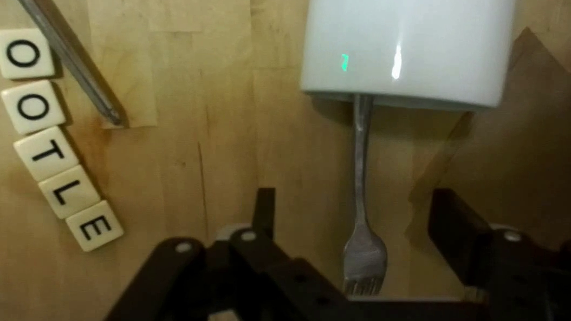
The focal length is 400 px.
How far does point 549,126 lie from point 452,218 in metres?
0.160

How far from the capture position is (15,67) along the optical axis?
15.7cm

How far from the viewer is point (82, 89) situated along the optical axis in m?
0.169

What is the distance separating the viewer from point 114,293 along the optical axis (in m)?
0.187

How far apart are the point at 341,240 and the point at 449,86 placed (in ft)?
0.372

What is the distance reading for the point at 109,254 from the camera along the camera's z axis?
184mm

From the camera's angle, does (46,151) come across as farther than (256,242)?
Yes

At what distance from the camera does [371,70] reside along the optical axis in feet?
0.474

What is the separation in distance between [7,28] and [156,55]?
2.23 inches

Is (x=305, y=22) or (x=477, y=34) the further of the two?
(x=305, y=22)

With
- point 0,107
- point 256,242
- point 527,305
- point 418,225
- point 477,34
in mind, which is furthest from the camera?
point 418,225

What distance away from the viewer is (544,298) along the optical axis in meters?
0.088

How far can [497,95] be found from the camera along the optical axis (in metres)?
0.150

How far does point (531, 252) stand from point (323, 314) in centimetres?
7.2

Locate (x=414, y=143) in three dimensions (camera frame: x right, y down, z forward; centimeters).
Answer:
(7.4, -1.0, 22.9)

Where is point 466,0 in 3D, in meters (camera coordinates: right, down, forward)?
(0.062, -0.055, 0.138)

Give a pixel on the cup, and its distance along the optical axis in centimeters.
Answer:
(410, 37), 13.9 centimeters

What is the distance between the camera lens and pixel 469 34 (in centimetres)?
13.9

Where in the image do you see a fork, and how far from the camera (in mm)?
[361, 177], 205 mm
